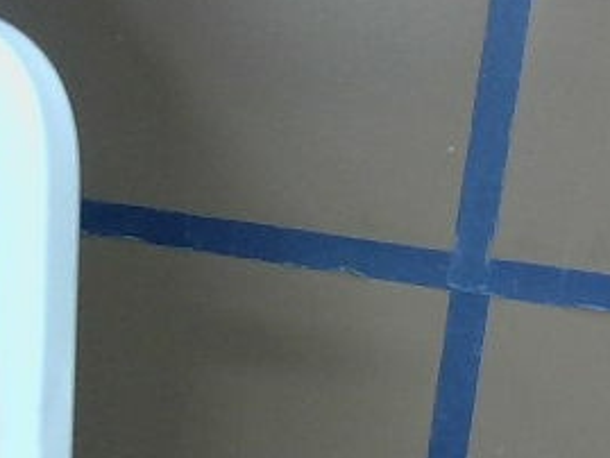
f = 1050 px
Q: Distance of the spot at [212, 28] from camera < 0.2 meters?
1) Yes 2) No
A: 2) No
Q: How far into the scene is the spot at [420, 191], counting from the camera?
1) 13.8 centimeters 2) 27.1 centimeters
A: 2) 27.1 centimeters
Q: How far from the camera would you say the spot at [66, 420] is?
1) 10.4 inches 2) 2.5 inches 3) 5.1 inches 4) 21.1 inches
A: 3) 5.1 inches
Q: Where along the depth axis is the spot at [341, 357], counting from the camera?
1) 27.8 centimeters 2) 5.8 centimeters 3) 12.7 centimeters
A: 1) 27.8 centimeters
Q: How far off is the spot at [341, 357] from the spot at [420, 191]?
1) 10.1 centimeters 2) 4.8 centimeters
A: 2) 4.8 centimeters
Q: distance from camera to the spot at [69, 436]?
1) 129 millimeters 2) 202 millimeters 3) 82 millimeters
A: 1) 129 millimeters
